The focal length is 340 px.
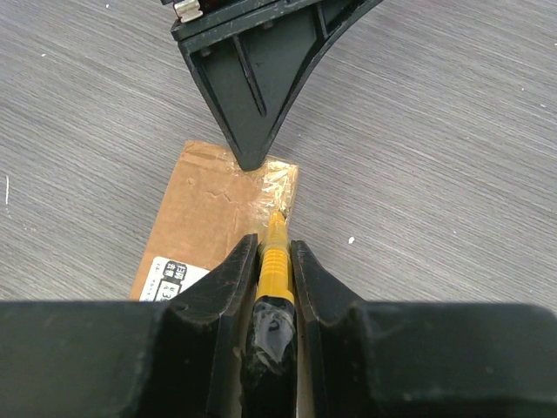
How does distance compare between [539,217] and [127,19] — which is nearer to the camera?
[539,217]

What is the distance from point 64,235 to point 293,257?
22.7 centimetres

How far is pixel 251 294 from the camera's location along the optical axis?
0.103m

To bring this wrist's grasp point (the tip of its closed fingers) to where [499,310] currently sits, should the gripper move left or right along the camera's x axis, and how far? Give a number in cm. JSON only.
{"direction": "right", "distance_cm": 2.5}

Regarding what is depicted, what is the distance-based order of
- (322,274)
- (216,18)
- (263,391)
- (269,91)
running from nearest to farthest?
(263,391) < (322,274) < (216,18) < (269,91)

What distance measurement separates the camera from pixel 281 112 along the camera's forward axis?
0.181 m

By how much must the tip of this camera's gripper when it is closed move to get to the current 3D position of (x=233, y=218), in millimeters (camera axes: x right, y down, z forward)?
(-23, -13, 43)

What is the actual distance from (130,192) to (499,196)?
0.978ft

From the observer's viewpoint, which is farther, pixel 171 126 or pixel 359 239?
pixel 171 126

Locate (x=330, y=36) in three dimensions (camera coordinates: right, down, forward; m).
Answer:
(0.023, -0.079, 0.156)

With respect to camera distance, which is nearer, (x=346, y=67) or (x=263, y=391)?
(x=263, y=391)

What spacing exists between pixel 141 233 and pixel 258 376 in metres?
0.216

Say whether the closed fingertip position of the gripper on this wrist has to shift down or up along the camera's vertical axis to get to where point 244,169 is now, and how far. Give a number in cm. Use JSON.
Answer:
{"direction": "up", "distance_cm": 4.1}

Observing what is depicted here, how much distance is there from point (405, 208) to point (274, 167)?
126 mm

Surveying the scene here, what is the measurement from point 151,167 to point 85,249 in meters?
0.082

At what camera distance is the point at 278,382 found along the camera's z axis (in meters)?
0.078

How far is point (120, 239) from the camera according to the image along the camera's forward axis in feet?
0.870

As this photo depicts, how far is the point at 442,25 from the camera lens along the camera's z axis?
309 millimetres

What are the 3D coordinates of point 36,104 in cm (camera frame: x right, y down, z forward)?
(-20.9, -8.9, 29.0)

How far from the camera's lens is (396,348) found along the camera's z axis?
31 millimetres

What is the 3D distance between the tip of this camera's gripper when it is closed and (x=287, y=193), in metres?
0.057

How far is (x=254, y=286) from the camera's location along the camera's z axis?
0.108m

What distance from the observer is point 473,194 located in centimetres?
27.3

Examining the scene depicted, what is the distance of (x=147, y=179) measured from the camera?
276 millimetres

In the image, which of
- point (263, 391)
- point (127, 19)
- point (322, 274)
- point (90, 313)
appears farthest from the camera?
point (127, 19)

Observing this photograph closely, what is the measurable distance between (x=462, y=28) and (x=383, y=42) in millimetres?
75

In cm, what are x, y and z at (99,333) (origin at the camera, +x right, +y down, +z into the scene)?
(-1.7, 1.2, 3.2)
